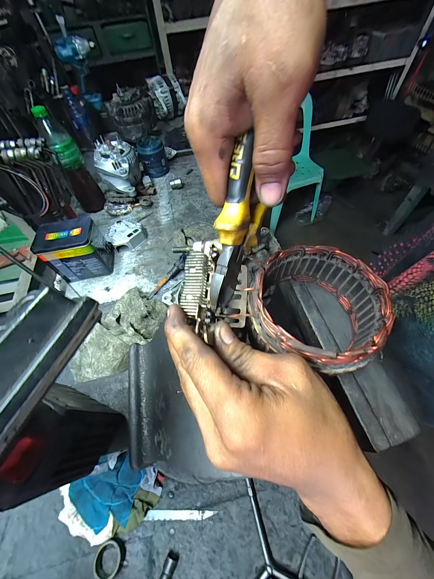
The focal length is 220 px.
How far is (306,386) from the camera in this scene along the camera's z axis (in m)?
0.129

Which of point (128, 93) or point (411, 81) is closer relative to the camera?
point (128, 93)

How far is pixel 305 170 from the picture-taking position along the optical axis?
1.634 meters

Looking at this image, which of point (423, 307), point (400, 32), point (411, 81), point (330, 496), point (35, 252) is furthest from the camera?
point (411, 81)

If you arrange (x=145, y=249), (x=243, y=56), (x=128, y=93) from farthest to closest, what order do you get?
(x=128, y=93), (x=145, y=249), (x=243, y=56)

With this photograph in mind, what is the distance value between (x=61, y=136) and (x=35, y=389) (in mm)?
737

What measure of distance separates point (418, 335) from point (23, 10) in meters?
1.392

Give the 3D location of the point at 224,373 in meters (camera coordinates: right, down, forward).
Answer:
(0.004, 0.049, 0.126)

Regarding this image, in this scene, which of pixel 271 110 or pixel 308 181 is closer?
pixel 271 110

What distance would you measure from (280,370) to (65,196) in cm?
73.9

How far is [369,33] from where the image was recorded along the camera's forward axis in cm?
158.3

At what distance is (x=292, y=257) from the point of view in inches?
8.52

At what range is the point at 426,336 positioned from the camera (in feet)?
0.823

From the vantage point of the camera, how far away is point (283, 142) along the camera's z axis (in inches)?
4.72

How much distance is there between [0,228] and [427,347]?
24.04 inches

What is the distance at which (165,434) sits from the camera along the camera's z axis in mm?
235

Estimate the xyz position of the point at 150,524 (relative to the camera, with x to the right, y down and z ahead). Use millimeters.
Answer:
(-109, 386, 356)

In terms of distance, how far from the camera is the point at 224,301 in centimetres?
17.1

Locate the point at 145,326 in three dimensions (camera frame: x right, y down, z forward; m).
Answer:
(-0.152, 0.079, 0.461)

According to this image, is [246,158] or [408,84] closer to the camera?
[246,158]

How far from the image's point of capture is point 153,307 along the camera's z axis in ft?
1.537

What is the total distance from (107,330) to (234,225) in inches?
15.72
